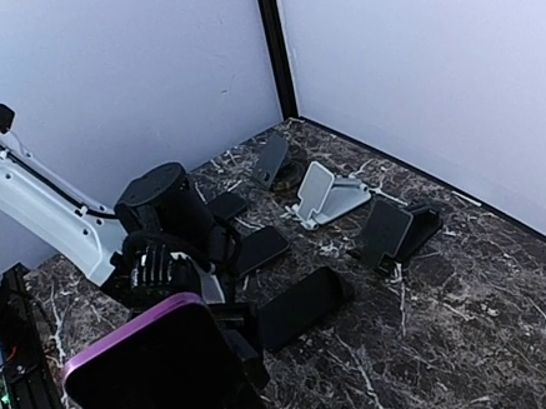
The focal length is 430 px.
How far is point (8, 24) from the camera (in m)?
0.552
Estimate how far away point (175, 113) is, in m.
0.859
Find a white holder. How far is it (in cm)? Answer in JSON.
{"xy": [326, 195], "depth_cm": 66.3}
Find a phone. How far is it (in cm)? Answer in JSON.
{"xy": [265, 245], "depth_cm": 67.9}
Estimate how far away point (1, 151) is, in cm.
34.5
